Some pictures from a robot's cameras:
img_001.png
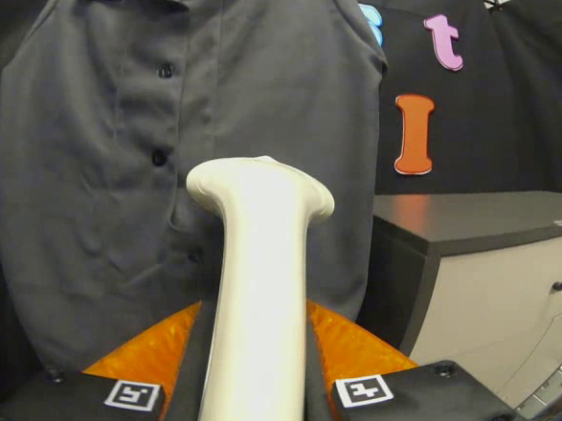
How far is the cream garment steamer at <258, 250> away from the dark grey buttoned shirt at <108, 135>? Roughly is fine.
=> Roughly 25 centimetres
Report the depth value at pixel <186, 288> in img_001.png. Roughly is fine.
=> Roughly 31 centimetres
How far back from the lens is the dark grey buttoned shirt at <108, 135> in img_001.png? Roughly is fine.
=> Roughly 28 centimetres
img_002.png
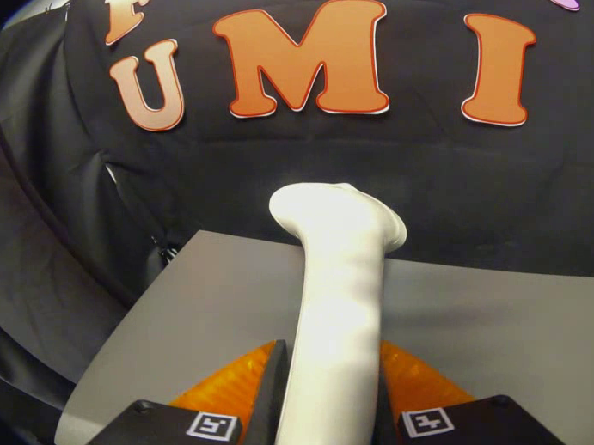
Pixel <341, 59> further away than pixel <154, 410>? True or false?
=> True
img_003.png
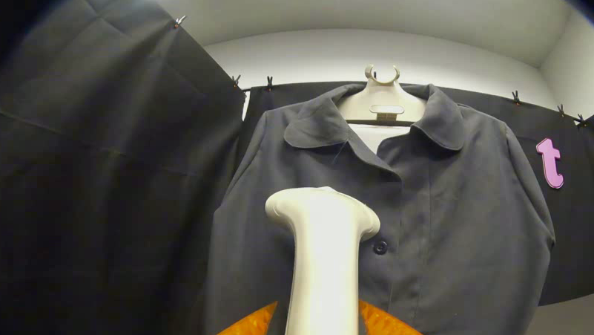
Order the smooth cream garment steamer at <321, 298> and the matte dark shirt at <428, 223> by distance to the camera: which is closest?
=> The smooth cream garment steamer
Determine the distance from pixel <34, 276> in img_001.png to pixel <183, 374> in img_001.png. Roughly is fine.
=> Roughly 31 centimetres
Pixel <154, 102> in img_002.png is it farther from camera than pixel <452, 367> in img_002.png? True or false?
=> True
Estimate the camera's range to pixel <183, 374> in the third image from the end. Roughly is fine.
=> Roughly 8 centimetres
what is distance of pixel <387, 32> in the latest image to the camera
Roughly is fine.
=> Roughly 221 centimetres
